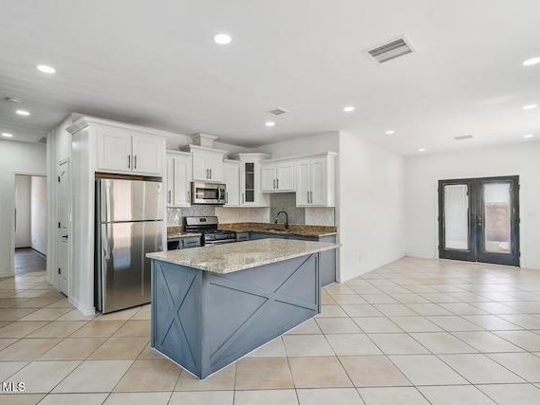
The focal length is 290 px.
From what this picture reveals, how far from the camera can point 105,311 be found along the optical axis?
3.71m

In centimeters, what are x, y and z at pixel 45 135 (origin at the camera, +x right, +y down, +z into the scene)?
(-419, -125, 534)

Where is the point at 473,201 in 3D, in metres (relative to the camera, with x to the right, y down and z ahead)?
(4.88, -0.02, 7.19)

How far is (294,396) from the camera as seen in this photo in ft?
7.06

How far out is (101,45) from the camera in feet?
7.91

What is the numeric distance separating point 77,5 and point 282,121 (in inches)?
125

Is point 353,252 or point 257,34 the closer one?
point 257,34

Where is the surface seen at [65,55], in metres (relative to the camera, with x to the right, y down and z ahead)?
(-1.83, -1.31, 2.57)

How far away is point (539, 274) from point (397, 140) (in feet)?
12.7

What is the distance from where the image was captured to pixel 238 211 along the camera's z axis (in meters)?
6.50

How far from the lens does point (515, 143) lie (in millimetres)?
6647

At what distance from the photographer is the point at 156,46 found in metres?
2.46

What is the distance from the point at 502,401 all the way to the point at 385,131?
4.28 m

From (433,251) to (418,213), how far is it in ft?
3.42

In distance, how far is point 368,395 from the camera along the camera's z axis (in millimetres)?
2189

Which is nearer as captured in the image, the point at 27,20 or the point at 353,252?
the point at 27,20

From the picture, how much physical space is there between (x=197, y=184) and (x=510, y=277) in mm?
6211

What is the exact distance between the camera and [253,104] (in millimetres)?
3919

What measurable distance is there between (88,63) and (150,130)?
58.7 inches

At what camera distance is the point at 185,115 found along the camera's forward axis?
4.32 meters

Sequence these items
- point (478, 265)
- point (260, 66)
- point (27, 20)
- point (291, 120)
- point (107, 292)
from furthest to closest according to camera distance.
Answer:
point (478, 265)
point (291, 120)
point (107, 292)
point (260, 66)
point (27, 20)

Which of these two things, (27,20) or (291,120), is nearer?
(27,20)

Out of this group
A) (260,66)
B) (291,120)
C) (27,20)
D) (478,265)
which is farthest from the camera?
(478,265)
